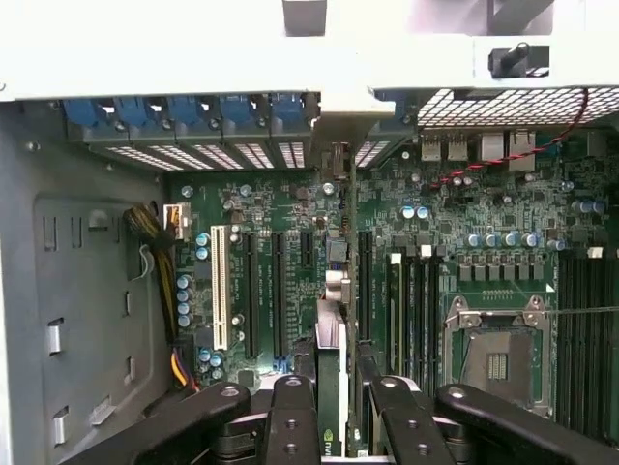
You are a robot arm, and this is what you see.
The vector from the CPU socket seen at (496,348) to the surface at (297,253) has a length of 6 inches.
Seen from the camera, the surface at (84,229) lies at a depth of 7 inches.
Between the surface at (89,186) and the surface at (297,253), the lens is nearest to the surface at (89,186).
In the comparison between the surface at (180,351) and the surface at (70,432), the closer to the camera is the surface at (70,432).
Taking depth into account, the surface at (180,351) and the surface at (84,229) are 4 inches apart.
The CPU socket seen at (496,348) appears at a camera distance of 11 inches.
